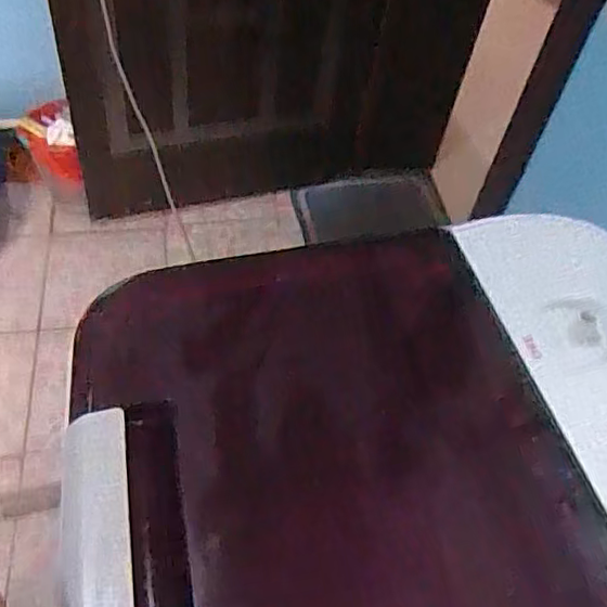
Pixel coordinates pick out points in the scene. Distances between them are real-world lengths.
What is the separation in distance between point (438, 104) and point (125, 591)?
1.551 meters

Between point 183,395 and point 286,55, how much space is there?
1.266 m

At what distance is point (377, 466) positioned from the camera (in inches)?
19.84

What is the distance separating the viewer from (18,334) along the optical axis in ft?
5.270

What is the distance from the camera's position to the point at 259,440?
1.664ft

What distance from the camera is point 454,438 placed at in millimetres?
505

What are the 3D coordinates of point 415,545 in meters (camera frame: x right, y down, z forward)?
(0.075, 0.162, 0.477)

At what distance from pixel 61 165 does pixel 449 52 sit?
1042 millimetres

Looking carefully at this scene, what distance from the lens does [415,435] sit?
0.510 meters

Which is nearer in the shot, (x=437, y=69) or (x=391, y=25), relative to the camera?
(x=391, y=25)

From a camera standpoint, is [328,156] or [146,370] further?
[328,156]

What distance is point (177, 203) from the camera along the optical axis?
190.9 cm

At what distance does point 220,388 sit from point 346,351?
10.3 cm

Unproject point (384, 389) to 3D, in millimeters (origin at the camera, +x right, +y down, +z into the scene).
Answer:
(60, 63, 522)

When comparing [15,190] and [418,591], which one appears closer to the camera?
[418,591]

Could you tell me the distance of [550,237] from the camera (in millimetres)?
568

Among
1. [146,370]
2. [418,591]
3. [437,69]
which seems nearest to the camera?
[418,591]

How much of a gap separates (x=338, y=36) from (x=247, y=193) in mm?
549

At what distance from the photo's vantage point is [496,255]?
57.3cm

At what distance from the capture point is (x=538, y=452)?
490mm

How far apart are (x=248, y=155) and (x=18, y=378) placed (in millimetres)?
834

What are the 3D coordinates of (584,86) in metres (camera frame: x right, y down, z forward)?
(0.313, -0.246, 0.742)

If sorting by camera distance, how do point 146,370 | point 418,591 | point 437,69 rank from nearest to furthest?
point 418,591, point 146,370, point 437,69
